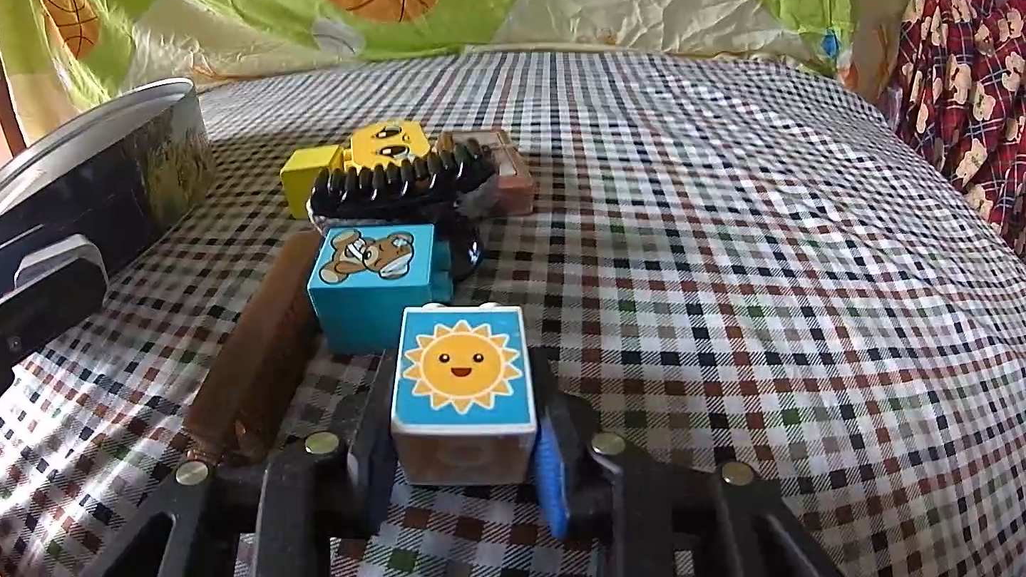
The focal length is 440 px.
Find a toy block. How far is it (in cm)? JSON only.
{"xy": [465, 426], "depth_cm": 8.6}
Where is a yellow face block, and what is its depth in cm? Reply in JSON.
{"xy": [386, 143], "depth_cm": 21.2}
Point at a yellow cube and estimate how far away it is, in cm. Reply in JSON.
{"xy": [306, 162], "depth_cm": 20.8}
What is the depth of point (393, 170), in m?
0.162
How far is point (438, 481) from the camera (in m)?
0.100
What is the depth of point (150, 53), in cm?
47.3
